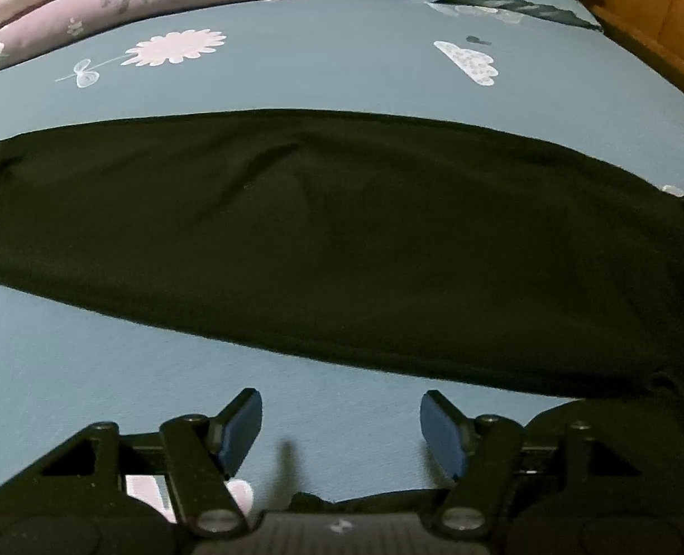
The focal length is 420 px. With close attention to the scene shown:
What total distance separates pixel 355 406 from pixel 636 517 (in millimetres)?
166

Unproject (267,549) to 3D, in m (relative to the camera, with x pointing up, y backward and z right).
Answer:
(-0.040, -0.051, -0.011)

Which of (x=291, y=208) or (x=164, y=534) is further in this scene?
(x=291, y=208)

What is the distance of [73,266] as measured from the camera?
0.25 metres

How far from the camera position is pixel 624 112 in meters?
0.44

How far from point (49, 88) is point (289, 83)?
1.215 feet

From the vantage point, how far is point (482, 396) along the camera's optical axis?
8.22 inches

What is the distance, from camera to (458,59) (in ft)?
1.54

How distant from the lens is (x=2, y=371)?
7.89 inches

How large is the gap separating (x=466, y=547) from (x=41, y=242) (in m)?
0.33

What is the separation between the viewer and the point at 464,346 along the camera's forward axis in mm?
218

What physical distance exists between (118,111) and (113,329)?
279 mm

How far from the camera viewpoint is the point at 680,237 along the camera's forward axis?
10.69 inches

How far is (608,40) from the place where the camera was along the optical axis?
2.273 feet

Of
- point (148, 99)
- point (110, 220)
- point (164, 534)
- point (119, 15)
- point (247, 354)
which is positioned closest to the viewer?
point (164, 534)

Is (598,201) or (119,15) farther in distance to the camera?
(119,15)

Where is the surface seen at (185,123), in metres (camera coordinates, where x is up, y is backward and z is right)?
(0.143, -0.348, -0.144)

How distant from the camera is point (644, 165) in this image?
14.43 inches

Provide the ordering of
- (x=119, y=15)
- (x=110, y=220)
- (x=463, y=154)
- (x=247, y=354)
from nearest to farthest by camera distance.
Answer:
(x=247, y=354), (x=110, y=220), (x=463, y=154), (x=119, y=15)

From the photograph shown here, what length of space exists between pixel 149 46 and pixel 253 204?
16.67 inches

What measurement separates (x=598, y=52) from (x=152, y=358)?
86.6 centimetres

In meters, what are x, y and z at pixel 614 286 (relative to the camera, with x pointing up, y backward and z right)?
(-0.004, -0.248, 0.191)
